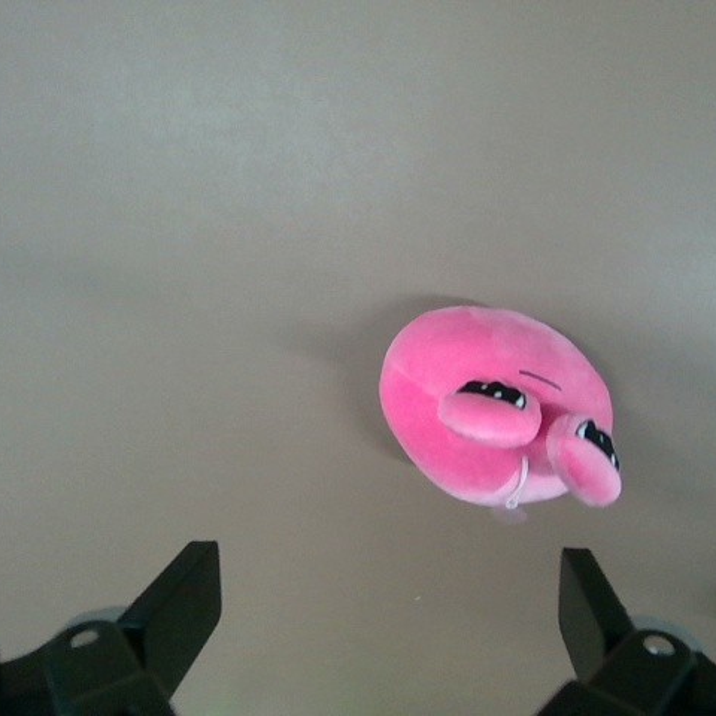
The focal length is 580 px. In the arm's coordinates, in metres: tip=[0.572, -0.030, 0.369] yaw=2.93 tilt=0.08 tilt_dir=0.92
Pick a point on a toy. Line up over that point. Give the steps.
Toy: at (497, 404)
Going straight down, the gripper lands at: (423, 401)
Gap right in the picture ≈ 0.046 m
Gap up in the picture ≈ 0.011 m
Picture right, in the arm's axes = (cos(yaw), sin(yaw)) = (cos(2.93), sin(2.93)) = (-0.978, 0.210)
Picture up, in the arm's axes = (-sin(yaw), cos(yaw)) = (-0.210, -0.978)
Move = gap right × picture right + gap up × picture up = 0.046 × (-0.978, 0.210) + 0.011 × (-0.210, -0.978) = (-0.047, -0.001) m
Target = tip + move = (0.572, -0.030) + (-0.047, -0.001) = (0.525, -0.031) m
Length of the move = √((-0.047)² + (-0.001)²) = 0.047 m
Lined up before the move (within 0.02 m)? 0.047 ≥ 0.02, so no
